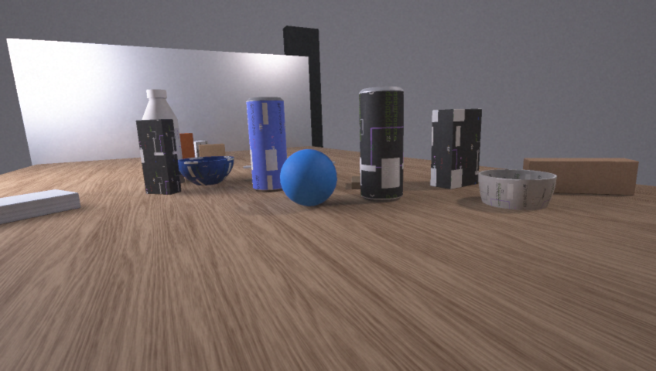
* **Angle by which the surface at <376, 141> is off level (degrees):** 90
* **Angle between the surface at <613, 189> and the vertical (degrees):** 0
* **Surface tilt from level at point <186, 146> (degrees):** 90
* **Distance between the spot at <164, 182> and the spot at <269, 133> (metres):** 0.173
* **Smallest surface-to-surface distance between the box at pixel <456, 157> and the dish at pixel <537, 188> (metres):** 0.054
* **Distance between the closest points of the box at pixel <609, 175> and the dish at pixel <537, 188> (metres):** 0.029
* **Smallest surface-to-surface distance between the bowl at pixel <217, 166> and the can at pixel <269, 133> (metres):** 0.069
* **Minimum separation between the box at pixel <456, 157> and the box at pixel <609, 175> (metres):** 0.055
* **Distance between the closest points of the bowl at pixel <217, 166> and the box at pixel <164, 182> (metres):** 0.025
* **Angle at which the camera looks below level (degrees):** 11
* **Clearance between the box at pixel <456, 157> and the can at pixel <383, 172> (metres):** 0.078
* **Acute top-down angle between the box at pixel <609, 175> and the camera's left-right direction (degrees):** 19
